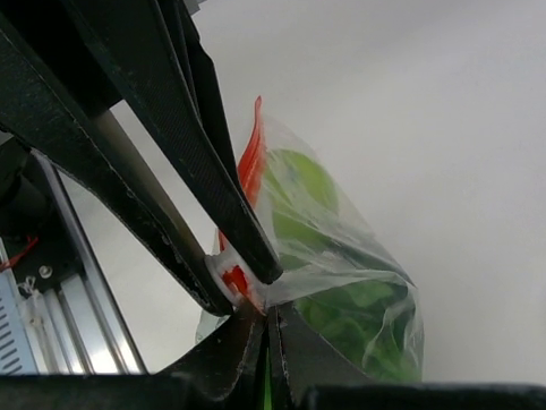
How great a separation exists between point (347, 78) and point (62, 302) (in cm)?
42.5

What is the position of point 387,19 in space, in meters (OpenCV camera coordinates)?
(0.158, -0.254, 0.620)

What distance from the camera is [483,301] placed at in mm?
395

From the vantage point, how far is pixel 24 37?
0.08 metres

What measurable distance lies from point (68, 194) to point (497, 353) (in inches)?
19.43

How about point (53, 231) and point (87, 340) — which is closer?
point (87, 340)

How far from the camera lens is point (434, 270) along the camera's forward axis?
0.42m

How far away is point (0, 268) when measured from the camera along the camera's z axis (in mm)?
487

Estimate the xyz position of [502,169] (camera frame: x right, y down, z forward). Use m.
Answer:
(0.243, -0.038, 0.467)

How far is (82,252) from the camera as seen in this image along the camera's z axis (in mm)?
490

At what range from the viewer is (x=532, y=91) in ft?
1.70

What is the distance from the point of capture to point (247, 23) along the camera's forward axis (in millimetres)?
661

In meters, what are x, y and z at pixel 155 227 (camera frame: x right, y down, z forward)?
(-0.026, 0.005, 0.098)

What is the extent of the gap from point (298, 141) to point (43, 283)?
1.037ft

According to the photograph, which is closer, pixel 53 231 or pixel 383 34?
pixel 53 231

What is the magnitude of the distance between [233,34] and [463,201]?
1.318 feet

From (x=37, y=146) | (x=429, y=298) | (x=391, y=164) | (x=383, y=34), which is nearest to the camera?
(x=37, y=146)

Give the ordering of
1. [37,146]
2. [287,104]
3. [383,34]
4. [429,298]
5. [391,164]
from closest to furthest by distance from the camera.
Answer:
[37,146]
[429,298]
[391,164]
[287,104]
[383,34]

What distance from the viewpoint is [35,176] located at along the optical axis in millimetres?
549

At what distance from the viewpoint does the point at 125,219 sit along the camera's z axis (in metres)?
0.10

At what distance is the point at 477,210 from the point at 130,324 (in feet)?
1.21

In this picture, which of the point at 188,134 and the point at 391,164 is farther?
the point at 391,164

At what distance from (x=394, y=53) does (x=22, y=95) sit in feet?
1.86
